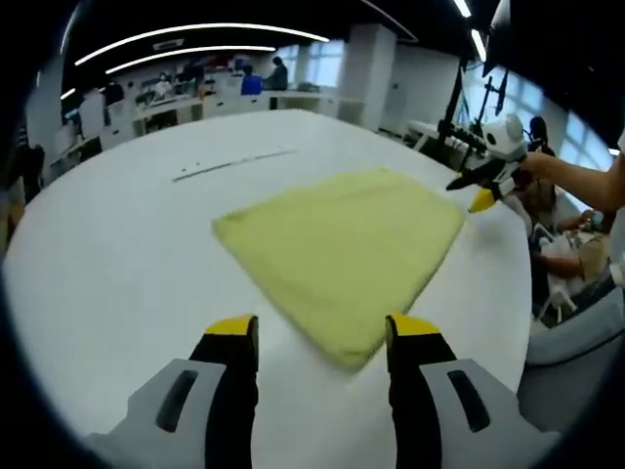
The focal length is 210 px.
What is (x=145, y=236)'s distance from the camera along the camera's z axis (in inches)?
7.58

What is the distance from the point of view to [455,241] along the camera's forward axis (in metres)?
0.268

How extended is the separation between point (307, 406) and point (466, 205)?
1.549 feet

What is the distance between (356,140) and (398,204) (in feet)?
1.283

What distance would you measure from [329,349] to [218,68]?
622.3cm

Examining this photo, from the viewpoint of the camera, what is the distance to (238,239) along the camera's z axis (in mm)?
213

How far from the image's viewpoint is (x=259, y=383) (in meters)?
0.112

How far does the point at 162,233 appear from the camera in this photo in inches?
8.03

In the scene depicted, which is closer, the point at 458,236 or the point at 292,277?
the point at 292,277

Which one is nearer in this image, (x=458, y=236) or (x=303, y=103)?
(x=458, y=236)

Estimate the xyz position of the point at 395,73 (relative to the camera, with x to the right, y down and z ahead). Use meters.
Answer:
(1.744, -3.637, 3.577)

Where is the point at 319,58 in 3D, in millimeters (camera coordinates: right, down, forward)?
(-29, -4383, 3944)

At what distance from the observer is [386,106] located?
4126 millimetres

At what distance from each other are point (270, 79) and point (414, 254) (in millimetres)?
4974

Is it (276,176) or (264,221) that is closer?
(264,221)

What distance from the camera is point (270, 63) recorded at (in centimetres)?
417.7

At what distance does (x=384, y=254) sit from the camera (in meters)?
0.227

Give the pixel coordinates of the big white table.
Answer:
(117, 254)
